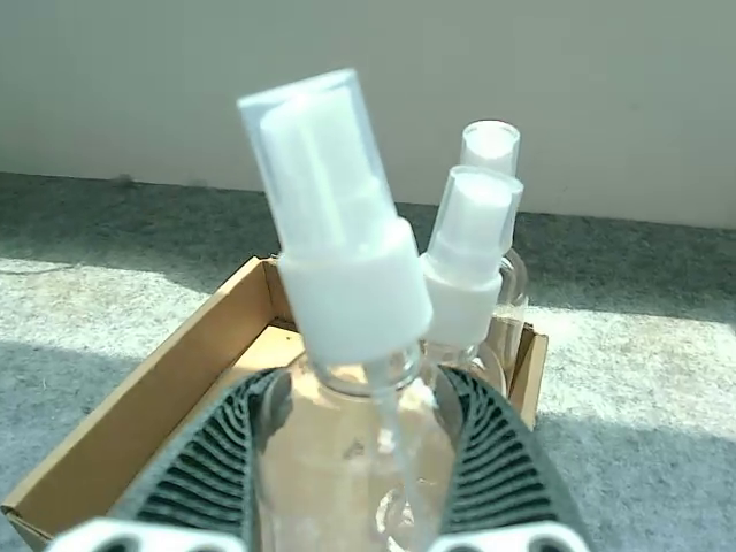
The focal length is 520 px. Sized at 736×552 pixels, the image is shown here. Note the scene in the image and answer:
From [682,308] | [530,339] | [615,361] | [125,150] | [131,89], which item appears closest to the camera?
[530,339]

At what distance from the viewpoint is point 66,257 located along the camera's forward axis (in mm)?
340

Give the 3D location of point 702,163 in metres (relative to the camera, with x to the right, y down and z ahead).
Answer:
(0.222, -0.078, 0.360)

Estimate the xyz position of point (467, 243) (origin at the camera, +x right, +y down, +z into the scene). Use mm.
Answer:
(20, -8, 122)

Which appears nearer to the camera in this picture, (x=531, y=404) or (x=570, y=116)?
(x=531, y=404)

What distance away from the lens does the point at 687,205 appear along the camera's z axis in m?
0.380

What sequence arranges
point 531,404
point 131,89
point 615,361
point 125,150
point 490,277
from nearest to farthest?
point 490,277
point 531,404
point 615,361
point 131,89
point 125,150

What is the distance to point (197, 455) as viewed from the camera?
8.6cm

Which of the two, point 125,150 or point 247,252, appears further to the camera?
point 125,150

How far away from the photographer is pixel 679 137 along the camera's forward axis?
351 millimetres

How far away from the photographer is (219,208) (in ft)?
1.286

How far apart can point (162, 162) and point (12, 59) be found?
4.87 inches

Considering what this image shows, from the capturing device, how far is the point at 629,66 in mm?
328

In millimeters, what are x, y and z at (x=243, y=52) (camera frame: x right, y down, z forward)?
(-93, -152, 352)

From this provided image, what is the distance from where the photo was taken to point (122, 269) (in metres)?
0.331

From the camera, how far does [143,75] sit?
1.218ft

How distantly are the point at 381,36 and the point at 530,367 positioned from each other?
0.235m

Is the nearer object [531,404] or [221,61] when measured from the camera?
[531,404]

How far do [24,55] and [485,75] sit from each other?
329 millimetres

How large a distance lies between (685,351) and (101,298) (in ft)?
1.094

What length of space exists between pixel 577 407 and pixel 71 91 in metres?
0.404

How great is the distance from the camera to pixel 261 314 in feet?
0.916

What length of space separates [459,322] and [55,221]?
354mm
